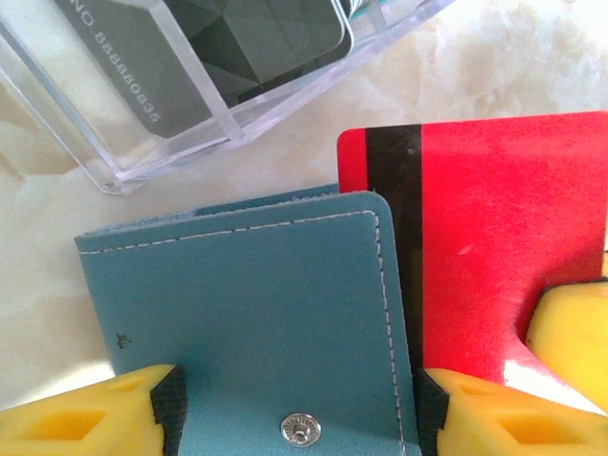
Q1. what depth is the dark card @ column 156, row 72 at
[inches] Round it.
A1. 3 inches

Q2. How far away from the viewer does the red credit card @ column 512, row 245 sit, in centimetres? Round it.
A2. 8 centimetres

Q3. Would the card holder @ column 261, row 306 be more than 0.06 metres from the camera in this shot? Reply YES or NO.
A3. YES

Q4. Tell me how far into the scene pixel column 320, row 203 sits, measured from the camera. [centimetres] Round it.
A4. 8 centimetres

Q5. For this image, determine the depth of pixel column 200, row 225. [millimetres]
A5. 83 millimetres

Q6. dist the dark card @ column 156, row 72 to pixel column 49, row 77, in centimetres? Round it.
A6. 3 centimetres

